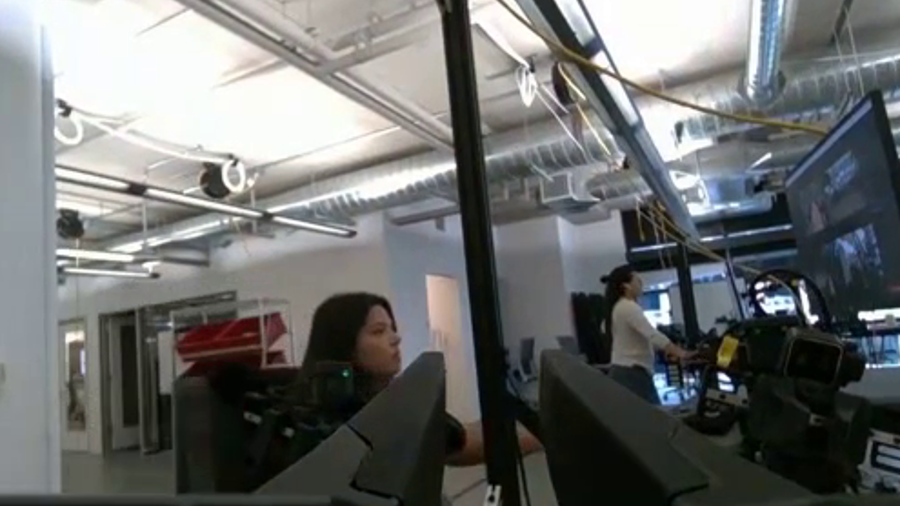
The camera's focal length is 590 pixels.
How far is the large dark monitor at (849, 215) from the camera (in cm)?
119.0
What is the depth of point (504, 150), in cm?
462.8
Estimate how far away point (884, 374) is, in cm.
127.2
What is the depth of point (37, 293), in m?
2.25
